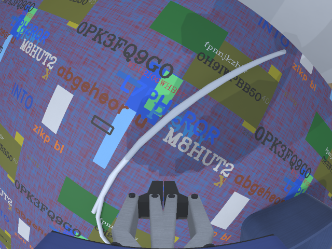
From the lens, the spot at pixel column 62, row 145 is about 16.1 cm away.
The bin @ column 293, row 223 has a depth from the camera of 12.4 cm.
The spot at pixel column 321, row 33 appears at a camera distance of 31.4 cm.
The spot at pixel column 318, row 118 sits 16.2 cm from the camera.
